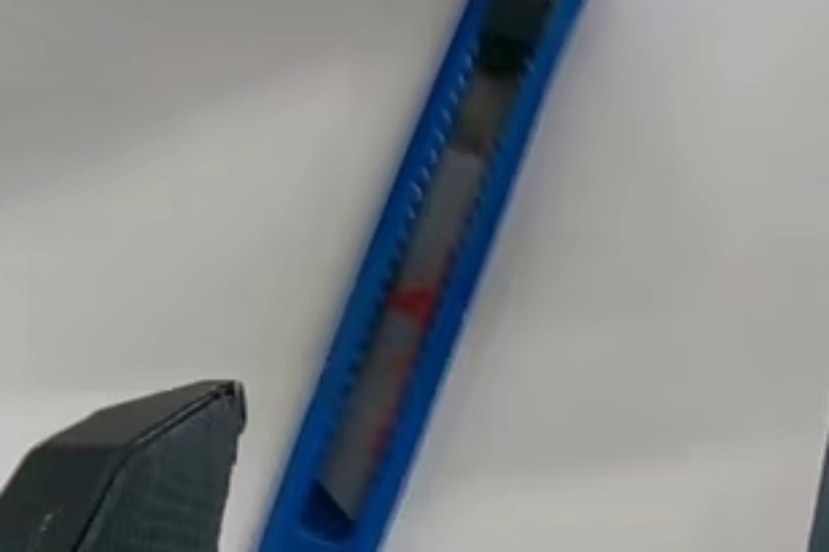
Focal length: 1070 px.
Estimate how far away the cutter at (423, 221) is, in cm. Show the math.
True span ~ 1.6 cm
Opposite edges: (386, 207), (492, 247)
Apparent span = sqrt((492 - 386)**2 + (247 - 207)**2) = 113 px
Depth = focal length * true span / apparent span = 1070 * 1.6 / 113 = 15.2 cm
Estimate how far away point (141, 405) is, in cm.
9.4
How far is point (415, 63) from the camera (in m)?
0.15
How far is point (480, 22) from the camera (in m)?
0.15
